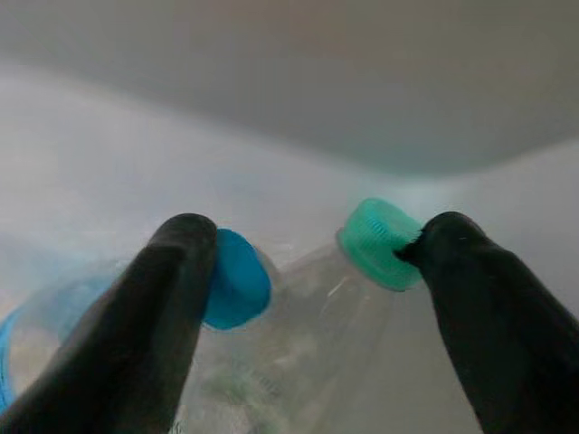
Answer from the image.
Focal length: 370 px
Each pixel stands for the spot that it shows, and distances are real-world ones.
Compute the norm of the vector from the spot at pixel (410,278) to the spot at pixel (398,240).
roughly 11 mm
How far is the spot at pixel (384,281) from where the picture was taken?
roughly 107 mm
Distance from the spot at pixel (384,281) to the spot at pixel (176,228)?
roughly 61 mm
how far behind the spot at pixel (525,309), depth-wise, is the spot at pixel (410,278)?
roughly 38 mm
Depth estimate for the spot at pixel (398,240), please.
roughly 104 mm
Where along the depth axis is the spot at pixel (175,228), counting from the camera?
roughly 87 mm
